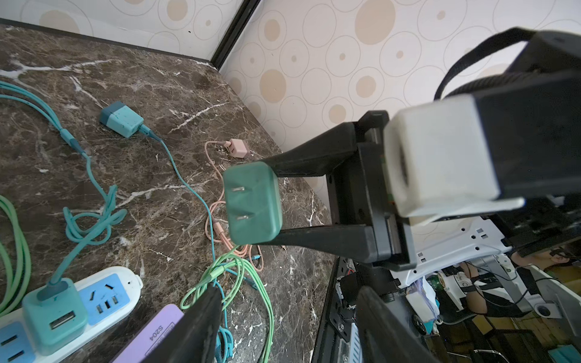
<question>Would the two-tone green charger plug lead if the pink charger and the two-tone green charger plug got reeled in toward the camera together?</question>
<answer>Yes</answer>
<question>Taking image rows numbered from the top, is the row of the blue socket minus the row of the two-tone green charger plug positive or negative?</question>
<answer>Positive</answer>
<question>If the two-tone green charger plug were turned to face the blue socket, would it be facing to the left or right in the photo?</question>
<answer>Left</answer>
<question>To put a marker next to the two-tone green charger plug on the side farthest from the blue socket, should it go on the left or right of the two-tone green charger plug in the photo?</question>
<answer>Right</answer>
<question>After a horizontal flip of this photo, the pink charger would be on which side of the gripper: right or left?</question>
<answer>Right</answer>
